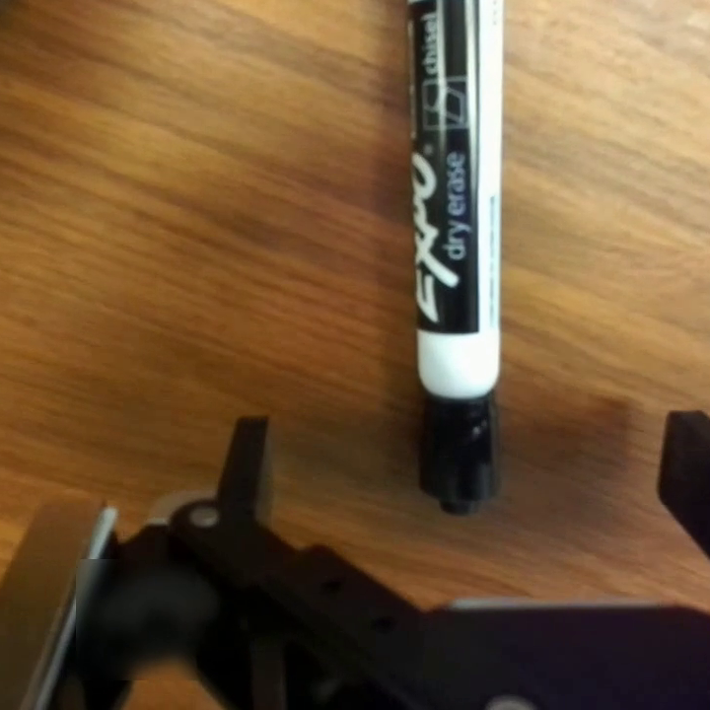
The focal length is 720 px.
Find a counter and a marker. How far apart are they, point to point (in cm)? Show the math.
Counter: at (156, 297), depth ≈ 17.9 cm
Marker: at (461, 226), depth ≈ 15.8 cm
Gap in the image plane ≈ 7.3 cm
Depth gap = 17.9 - 15.8 = 2.1 cm
Total distance = sqrt(gap in the image plane^2 + depth gap^2) = sqrt(7.3^2 + 2.1^2) = 7.6 cm
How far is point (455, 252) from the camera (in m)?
0.160
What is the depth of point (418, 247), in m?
0.165
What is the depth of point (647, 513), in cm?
20.1
